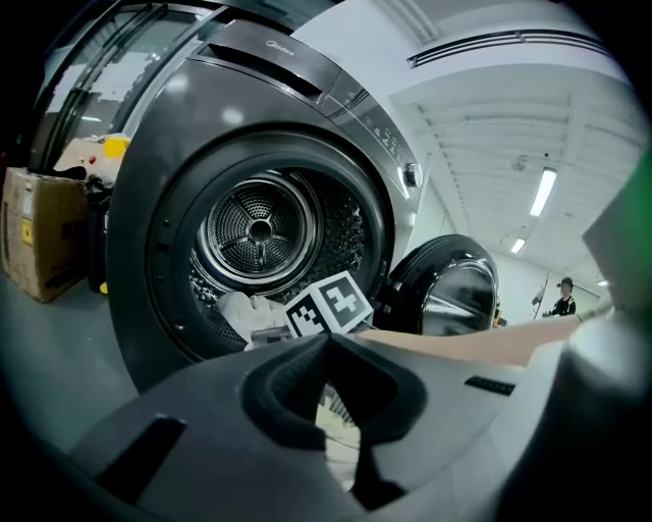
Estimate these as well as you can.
Which has the larger distance to the camera, the point at 283,194 or the point at 325,138?
=> The point at 283,194.
Figure out whether the point at 277,146 or the point at 438,189 is nearer the camera.
=> The point at 277,146.
The point at 388,252 — depth? Answer in cm.
=> 37.7 cm.
What is the distance between the camera and the point at 325,218? Answer in cm.
=> 72.9 cm.
How much is the distance from the point at 283,194 to the point at 325,138? Answer in cm.
=> 49.6 cm.
Range to the point at 440,171? Answer in cm.
=> 211.0 cm.
